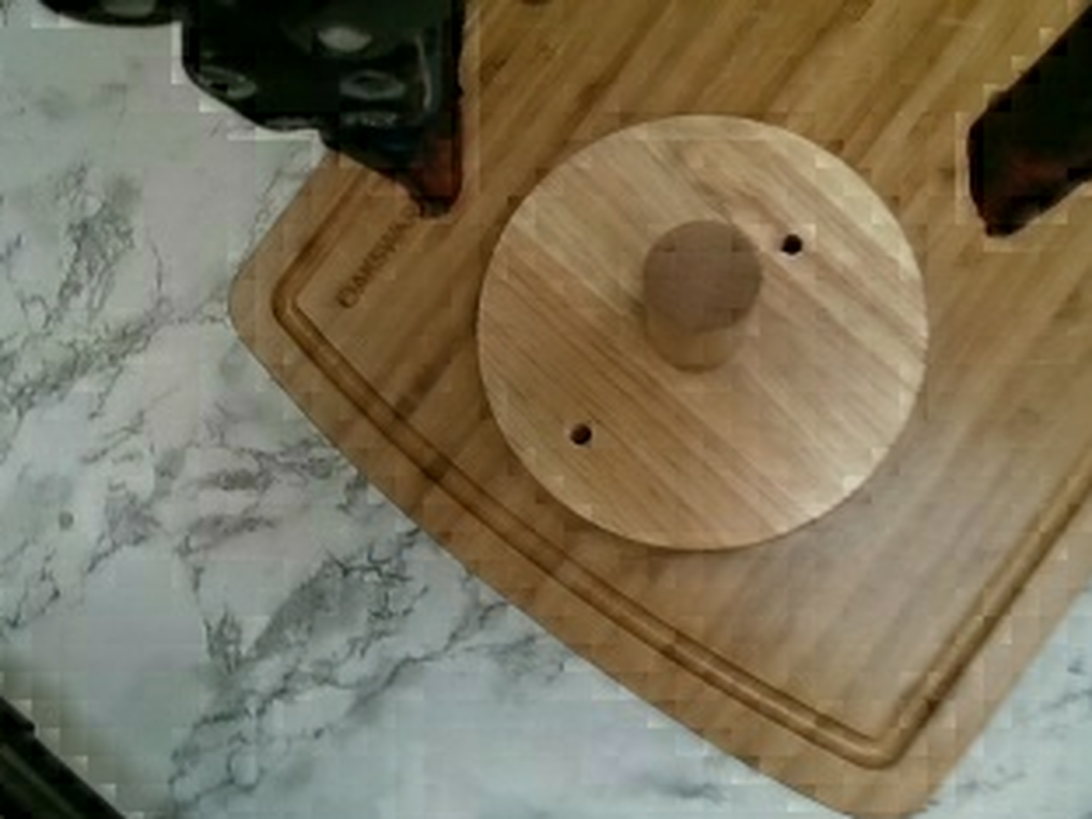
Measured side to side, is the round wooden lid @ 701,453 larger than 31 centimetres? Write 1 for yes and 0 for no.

0

